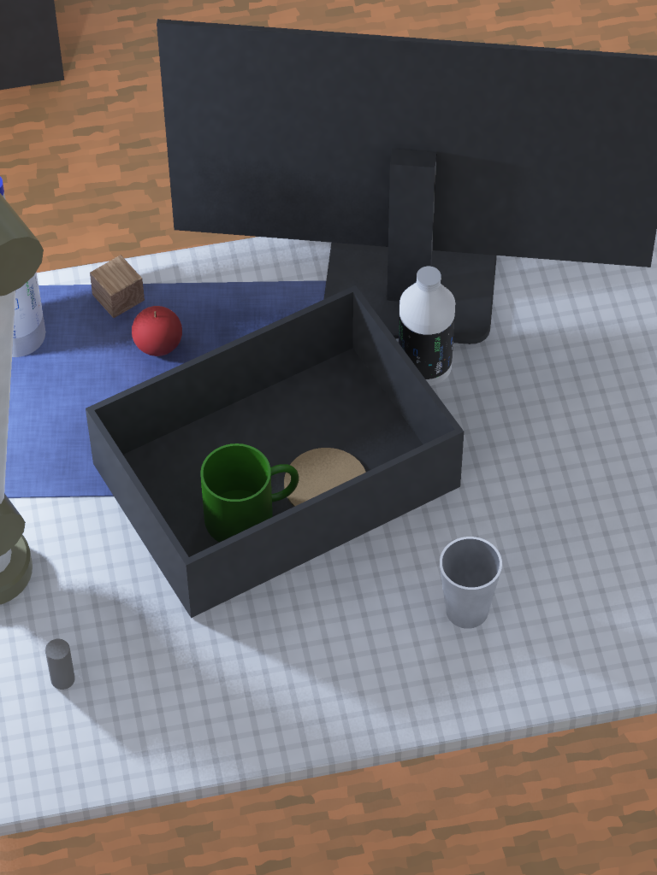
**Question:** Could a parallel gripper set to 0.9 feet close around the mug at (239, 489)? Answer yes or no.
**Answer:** Yes

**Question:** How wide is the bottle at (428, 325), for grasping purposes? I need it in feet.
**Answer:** About 0.2 feet

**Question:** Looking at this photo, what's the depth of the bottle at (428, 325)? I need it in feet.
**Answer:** About 10.4 feet

